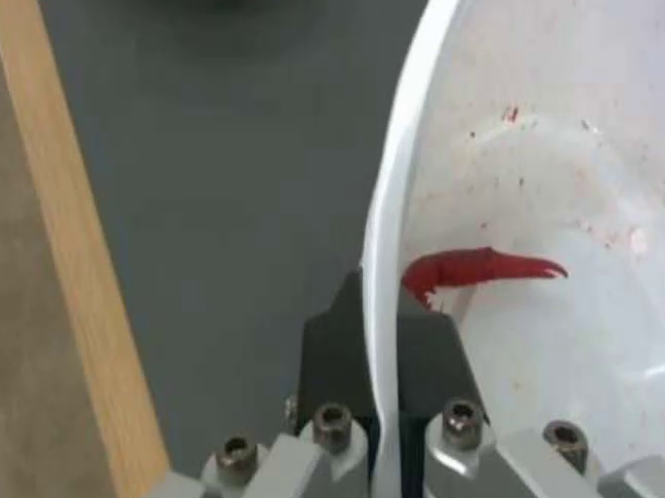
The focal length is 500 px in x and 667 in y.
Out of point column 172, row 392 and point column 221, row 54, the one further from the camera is point column 221, row 54.
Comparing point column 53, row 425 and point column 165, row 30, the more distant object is point column 53, row 425.
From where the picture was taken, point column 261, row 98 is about 43.4 cm away.
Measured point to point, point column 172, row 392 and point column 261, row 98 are 20.4 cm apart.
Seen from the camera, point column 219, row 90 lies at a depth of 42.5 cm.
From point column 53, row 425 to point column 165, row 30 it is 82.0 cm.
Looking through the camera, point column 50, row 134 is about 37.0 cm away.
